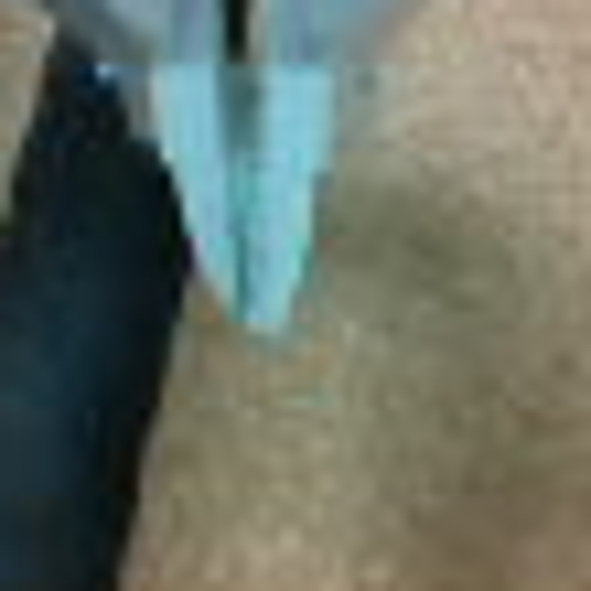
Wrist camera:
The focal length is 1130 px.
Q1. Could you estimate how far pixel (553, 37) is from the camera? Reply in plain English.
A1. Pixel (553, 37) sits about 35.2 centimeters away.

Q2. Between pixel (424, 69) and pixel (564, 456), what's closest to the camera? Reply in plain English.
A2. Pixel (564, 456) is nearer the lens.

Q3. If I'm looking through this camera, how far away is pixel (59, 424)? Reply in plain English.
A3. About 32.4 centimeters.

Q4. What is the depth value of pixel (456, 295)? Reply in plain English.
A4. Roughly 32.3 centimeters.

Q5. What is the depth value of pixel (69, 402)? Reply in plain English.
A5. It's about 32.6 centimeters away.

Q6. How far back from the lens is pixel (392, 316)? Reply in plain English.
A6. Roughly 32.5 centimeters from the viewpoint.

